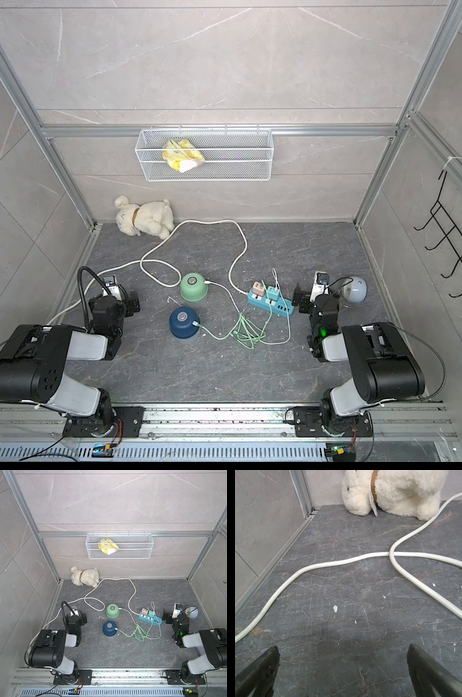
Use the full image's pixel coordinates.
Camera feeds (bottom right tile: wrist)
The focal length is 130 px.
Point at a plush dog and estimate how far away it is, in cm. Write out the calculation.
Position in the image: (395, 491)
Endpoints: (341, 495), (440, 495)
Apparent size = 440 − 341 = 99 px
Physical size ≈ 21.9 cm
Depth = focal length × physical size / apparent size = 130 × 21.9 / 99 = 28.8 cm
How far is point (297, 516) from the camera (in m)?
0.44
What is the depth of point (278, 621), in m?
0.18
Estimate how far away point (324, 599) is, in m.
0.20
